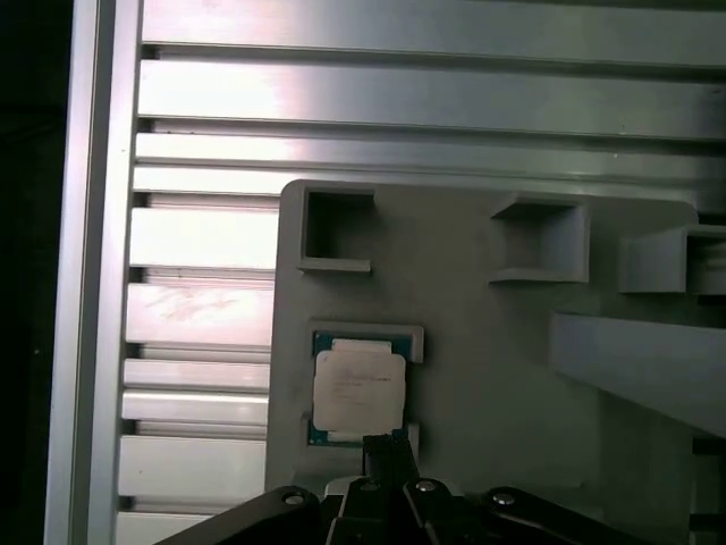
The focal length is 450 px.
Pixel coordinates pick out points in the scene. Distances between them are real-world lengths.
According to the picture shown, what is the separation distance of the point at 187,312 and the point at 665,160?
0.878 ft

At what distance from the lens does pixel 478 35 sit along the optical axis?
241mm

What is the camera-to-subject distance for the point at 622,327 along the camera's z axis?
0.17m

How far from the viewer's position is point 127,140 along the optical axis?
237 millimetres

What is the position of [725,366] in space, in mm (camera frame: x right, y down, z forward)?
(99, 24, 121)

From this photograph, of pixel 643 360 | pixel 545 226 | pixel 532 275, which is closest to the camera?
pixel 643 360

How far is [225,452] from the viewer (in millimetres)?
233

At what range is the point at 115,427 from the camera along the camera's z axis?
233 mm

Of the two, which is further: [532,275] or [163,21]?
[163,21]

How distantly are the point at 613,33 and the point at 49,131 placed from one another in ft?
4.00

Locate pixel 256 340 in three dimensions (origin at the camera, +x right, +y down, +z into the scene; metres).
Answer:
(-0.054, 0.033, 0.235)

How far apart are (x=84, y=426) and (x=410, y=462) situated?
0.617 feet

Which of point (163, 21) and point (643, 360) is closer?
point (643, 360)

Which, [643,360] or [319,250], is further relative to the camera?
[319,250]

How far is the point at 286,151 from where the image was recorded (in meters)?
0.24

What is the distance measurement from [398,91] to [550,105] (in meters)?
0.08

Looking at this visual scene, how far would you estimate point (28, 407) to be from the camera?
41.86 inches

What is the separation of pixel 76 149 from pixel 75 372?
118 mm

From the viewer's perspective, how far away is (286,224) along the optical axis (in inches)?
9.11

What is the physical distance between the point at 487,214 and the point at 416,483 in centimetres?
15.2

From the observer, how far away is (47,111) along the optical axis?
1.06 meters

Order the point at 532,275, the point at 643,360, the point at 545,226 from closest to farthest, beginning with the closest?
the point at 643,360 → the point at 532,275 → the point at 545,226

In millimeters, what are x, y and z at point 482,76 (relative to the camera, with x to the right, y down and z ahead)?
(65, -107, 240)
